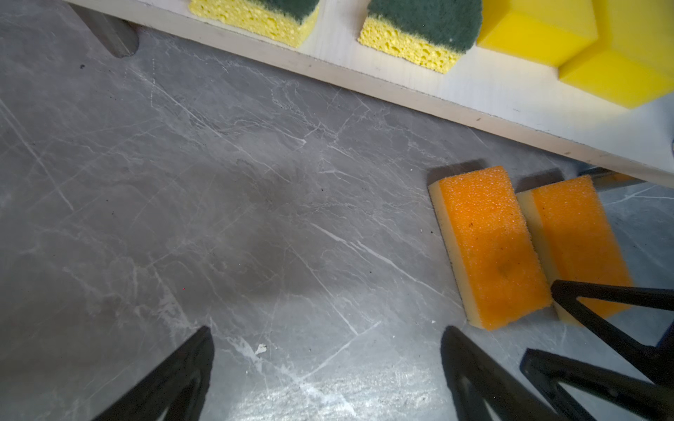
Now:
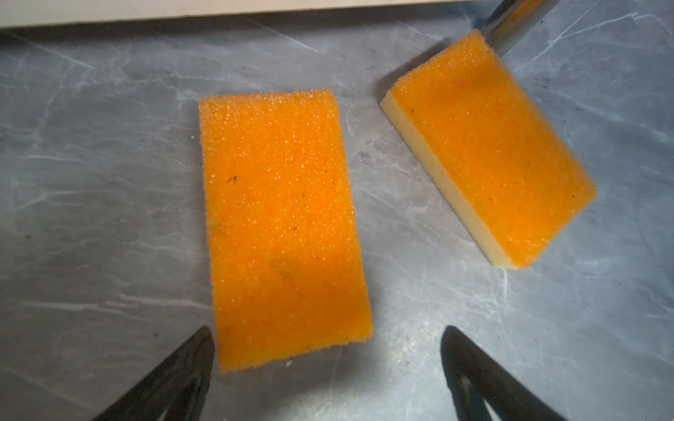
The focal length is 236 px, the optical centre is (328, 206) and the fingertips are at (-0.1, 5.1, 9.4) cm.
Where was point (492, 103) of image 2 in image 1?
[588, 222]
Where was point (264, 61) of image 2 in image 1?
[457, 141]
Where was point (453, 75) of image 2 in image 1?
[570, 197]
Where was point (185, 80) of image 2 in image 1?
[414, 136]
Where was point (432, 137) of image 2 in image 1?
[549, 227]
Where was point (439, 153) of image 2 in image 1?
[550, 239]
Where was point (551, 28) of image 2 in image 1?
[629, 188]
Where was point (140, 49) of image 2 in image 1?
[395, 109]
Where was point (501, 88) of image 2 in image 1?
[595, 216]
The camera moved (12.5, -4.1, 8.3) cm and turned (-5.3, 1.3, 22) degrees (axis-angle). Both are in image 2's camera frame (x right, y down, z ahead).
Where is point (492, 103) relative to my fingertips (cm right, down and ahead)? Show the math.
In image 1: (588, 222)
Lens distortion: small
Without the rotation = (588, 222) rotated by (5.3, -1.3, -22) degrees = (564, 104)
Parallax in x = 564 − 492 = 72 px
Pixels from centre = 564 − 328 = 236 px
Depth = (focal length × move right − pixels from centre × move ahead) / parallax = (236 × 12.5 − 236 × 8.3) / 72 = (2950 − 1958.8) / 72 = 991.2 / 72 = 13.8 cm
Right of the camera ≈ 9.6 cm
Down from the camera ≈ -5.6 cm
Offset = (right, down, depth) − fingertips = (9.6, -5.6, 13.8) − (-0.1, 5.1, 9.4) = (9.7, -10.7, 4.4) cm
Would the fingertips close on that exact spot? no
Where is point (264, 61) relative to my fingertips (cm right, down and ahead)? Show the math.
In image 1: (457, 141)
Lens distortion: small
Without the rotation = (457, 141) rotated by (5.3, -1.3, -22) degrees = (416, 74)
Parallax in x = 416 − 264 = 152 px
Pixels from centre = 416 − 328 = 88 px
Depth = (focal length × move right − pixels from centre × move ahead) / parallax = (236 × 12.5 − 88 × 8.3) / 152 = (2950 − 730.4) / 152 = 2219.6 / 152 = 14.6 cm
Right of the camera ≈ -4.0 cm
Down from the camera ≈ -8.4 cm
Offset = (right, down, depth) − fingertips = (-4.0, -8.4, 14.6) − (-0.1, 5.1, 9.4) = (-3.9, -13.5, 5.2) cm
Would the fingertips close on that exact spot? no
